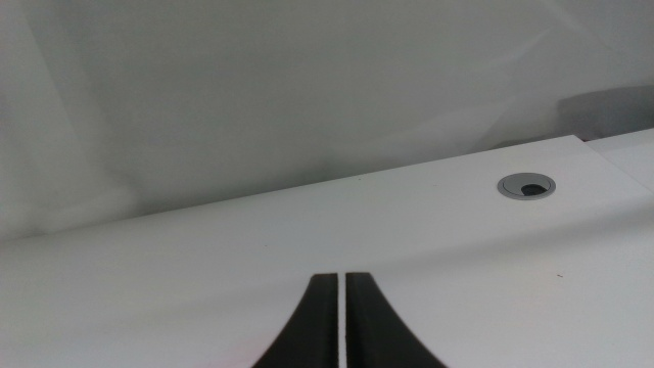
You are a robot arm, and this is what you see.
the point at (472, 240) vs the point at (616, 138), which is further away
(1) the point at (472, 240)
(2) the point at (616, 138)
2
How far is the point at (301, 46) from where the picture was taken?
(1) 2488 millimetres
(2) 5364 millimetres
(3) 535 millimetres
(4) 1154 millimetres
3
What's the straight distance from the point at (159, 43) over to the point at (216, 60)?
(1) 10 millimetres
(2) 63 millimetres
(3) 19 millimetres
(4) 35 millimetres
2
If you stretched a string from the point at (90, 140) straight to the point at (178, 50), how long would it be?
(1) 157 millimetres
(2) 83 millimetres
1
What's the depth to the point at (90, 140)?
(1) 967 millimetres
(2) 561 millimetres
2
i need the depth for the point at (178, 50)
(1) 1327 millimetres
(2) 834 millimetres
(3) 524 millimetres
3
what is distance of the point at (216, 60) to the camera
(1) 533 millimetres
(2) 262 millimetres
1
What's the straight distance from the point at (616, 138) over to the point at (301, 46)?
(1) 190 millimetres
(2) 1881 millimetres
(3) 877 millimetres
(4) 408 millimetres
4
